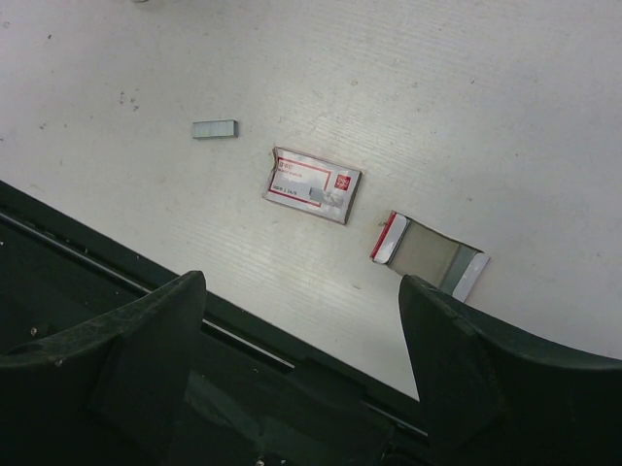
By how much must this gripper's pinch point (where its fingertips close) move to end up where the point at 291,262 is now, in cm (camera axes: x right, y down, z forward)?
(-1.1, 0.5, 14.5)

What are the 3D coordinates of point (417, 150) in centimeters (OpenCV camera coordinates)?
(7.6, -5.7, 26.9)

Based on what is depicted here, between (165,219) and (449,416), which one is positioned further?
(165,219)

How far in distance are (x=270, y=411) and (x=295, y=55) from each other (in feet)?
0.909

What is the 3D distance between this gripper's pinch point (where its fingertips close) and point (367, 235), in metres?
0.139

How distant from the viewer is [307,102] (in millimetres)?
287

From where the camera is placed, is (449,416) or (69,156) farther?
(69,156)

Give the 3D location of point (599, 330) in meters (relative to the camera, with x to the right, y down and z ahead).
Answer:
(0.188, 0.064, 0.245)

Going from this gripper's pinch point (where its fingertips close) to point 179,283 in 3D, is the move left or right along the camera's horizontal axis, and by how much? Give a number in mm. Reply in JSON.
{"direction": "left", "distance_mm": 40}

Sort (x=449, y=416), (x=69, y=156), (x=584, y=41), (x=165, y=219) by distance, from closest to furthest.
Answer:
(x=449, y=416) → (x=584, y=41) → (x=165, y=219) → (x=69, y=156)

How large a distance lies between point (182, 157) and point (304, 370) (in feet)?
0.649

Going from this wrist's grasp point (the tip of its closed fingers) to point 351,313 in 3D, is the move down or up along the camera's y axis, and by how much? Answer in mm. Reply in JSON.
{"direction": "down", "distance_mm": 42}

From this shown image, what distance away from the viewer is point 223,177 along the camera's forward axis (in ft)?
1.004

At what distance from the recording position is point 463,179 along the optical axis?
262 mm

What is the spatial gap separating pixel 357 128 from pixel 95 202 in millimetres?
237

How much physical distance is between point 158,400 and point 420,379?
0.256 feet

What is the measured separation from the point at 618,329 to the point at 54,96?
47.9 cm

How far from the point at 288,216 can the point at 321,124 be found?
0.241 ft

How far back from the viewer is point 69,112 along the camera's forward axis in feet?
1.117

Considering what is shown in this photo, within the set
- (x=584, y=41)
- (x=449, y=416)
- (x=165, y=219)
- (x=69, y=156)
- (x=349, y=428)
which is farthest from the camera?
(x=69, y=156)

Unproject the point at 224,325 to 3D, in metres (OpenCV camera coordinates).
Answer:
(-0.070, 0.077, 0.314)

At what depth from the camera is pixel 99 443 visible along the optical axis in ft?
0.241

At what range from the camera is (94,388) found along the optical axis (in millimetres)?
71

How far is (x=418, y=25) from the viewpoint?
0.266m

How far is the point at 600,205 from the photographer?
24.3cm

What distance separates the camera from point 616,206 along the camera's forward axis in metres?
0.240

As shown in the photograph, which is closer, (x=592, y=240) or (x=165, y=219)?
(x=592, y=240)
